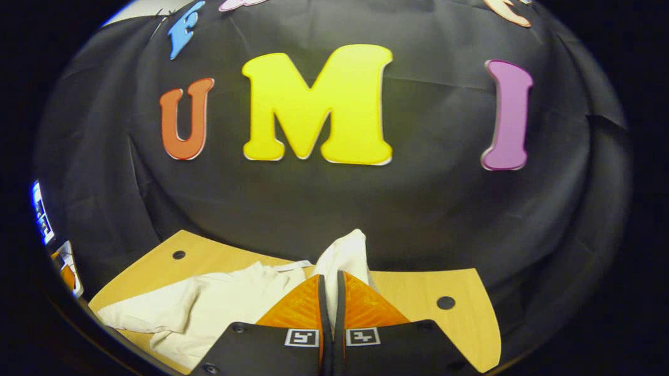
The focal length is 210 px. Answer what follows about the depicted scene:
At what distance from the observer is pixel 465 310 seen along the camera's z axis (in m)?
0.353

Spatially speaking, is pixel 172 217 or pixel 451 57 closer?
pixel 451 57

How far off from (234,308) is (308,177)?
1.397 ft

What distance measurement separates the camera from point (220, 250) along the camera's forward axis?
63.0 cm

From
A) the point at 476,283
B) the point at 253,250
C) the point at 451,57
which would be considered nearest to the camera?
the point at 451,57

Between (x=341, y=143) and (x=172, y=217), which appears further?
(x=172, y=217)

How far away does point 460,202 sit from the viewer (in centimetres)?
44.8

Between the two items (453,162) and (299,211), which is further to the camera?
(299,211)

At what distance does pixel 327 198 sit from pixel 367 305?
41.9cm

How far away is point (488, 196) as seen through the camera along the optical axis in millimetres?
427

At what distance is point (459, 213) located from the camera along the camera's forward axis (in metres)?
0.459

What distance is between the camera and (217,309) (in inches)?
13.63

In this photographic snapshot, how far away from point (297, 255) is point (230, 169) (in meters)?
0.366

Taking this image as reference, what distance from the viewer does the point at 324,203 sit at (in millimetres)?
513

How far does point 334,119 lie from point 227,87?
1.109 feet

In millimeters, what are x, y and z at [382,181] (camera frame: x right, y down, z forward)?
(113, -16, 463)

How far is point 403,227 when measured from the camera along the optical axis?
0.498 metres

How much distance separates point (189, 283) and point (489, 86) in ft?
3.180

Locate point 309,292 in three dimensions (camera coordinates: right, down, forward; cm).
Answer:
(-1.5, 7.2, 10.7)

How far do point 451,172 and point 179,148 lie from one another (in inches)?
33.75

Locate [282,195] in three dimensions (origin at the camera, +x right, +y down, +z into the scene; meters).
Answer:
(-0.140, 0.024, 0.530)

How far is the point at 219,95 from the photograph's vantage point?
1.509ft

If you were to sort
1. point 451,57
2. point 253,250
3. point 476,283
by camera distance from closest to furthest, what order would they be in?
point 451,57 < point 476,283 < point 253,250
